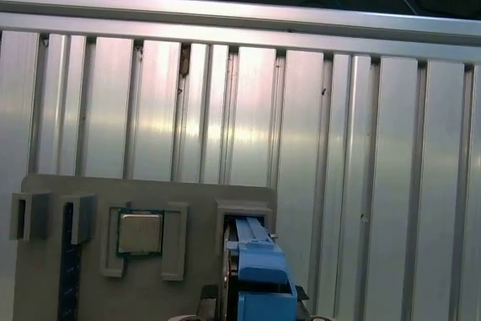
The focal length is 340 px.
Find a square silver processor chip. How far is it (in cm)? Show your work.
Position in the image: (141, 228)
Opposite edges: (139, 255), (140, 212)
Apparent size = sqrt((140 - 139)^2 + (255 - 212)^2) = 43 px
Actual size: about 3.3 cm
Distance = focal length * actual size / apparent size = 340 * 3.3 / 43 = 26.1 cm
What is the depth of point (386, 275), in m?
0.276
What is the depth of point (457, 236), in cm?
27.8
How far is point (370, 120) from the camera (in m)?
0.280
